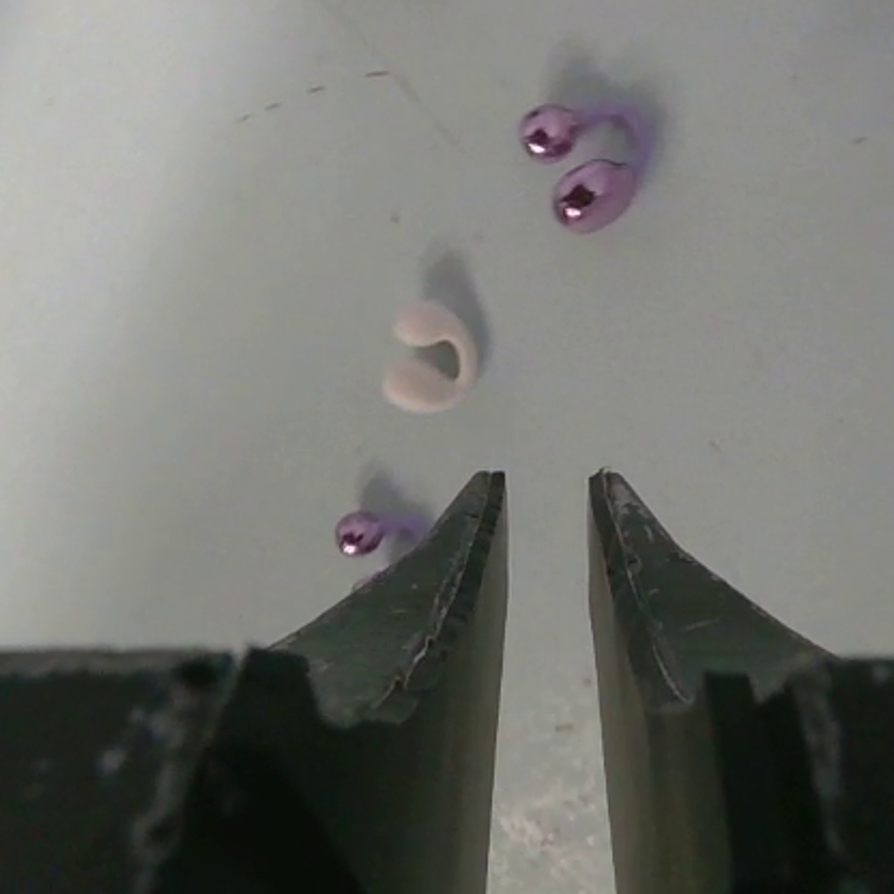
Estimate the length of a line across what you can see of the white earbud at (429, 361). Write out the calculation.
Actual span ~ 2.8 cm
Endpoints: (429, 301), (429, 411)
Span in pixels = 411 - 301 = 110 px
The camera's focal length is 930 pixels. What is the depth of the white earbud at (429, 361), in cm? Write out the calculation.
Distance from the camera = focal length * actual span / span in pixels = 930 * 2.8 / 110 = 23.7 cm
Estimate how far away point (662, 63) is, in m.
0.193
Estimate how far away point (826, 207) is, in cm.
18.5
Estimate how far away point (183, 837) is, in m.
0.030
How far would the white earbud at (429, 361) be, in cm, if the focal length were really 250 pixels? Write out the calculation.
Distance from the camera = focal length * actual span / span in pixels = 250 * 2.8 / 110 = 6.4 cm
